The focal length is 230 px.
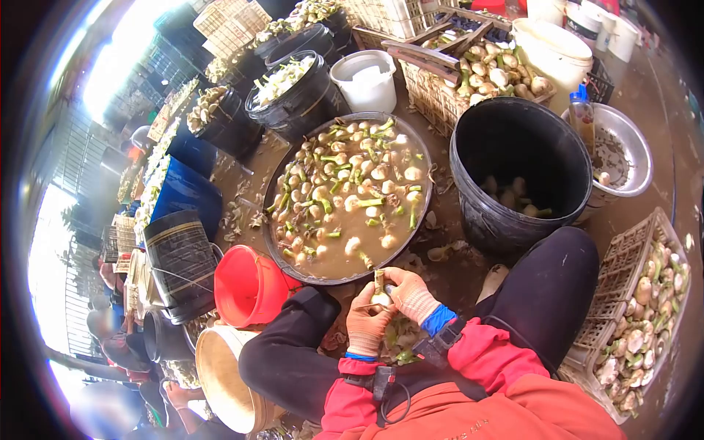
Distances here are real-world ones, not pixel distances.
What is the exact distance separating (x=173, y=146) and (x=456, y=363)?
2.47 m

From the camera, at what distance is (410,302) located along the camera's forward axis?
1.220ft

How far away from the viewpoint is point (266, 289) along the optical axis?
0.62m

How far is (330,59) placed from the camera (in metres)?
0.92

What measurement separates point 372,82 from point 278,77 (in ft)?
1.28

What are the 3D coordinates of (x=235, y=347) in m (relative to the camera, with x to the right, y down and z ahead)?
(-0.317, 0.280, 0.400)

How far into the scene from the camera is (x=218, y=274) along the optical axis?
665mm

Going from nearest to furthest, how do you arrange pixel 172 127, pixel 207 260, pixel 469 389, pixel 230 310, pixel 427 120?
pixel 469 389 → pixel 230 310 → pixel 207 260 → pixel 427 120 → pixel 172 127

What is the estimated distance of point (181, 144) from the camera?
1.49 meters

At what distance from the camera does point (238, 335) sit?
459mm

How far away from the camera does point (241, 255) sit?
684 mm

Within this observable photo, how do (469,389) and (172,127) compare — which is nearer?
(469,389)

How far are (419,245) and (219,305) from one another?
2.375ft

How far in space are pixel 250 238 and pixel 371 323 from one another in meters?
0.87

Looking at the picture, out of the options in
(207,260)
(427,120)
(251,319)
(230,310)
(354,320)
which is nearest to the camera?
(354,320)

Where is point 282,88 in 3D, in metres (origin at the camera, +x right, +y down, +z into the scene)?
(-0.338, -0.512, 0.685)

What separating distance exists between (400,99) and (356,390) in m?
1.09

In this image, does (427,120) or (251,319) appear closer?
(251,319)

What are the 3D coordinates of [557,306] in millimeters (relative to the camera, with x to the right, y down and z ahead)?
(260, 113, 226)

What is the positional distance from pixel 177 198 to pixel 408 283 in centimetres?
125.7

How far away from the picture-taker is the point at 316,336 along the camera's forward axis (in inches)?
19.41

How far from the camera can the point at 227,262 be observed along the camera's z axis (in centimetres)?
66.5
